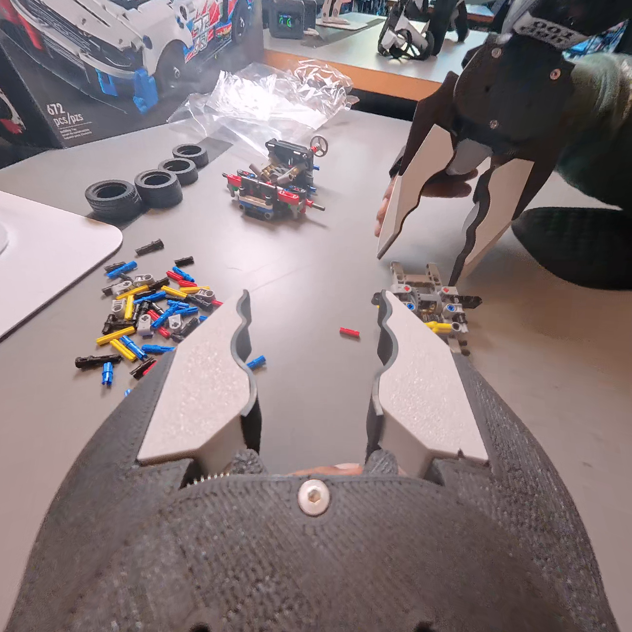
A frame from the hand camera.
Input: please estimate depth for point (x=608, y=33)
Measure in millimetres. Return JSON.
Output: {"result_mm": 2732}
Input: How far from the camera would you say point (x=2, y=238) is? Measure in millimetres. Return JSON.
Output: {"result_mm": 231}
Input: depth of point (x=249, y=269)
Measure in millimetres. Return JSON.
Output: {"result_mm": 246}
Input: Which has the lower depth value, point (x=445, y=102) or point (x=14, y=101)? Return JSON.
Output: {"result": "point (x=445, y=102)"}
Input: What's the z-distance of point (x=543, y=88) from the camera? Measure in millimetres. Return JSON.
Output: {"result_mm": 177}
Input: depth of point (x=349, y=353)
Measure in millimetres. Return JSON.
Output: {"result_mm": 201}
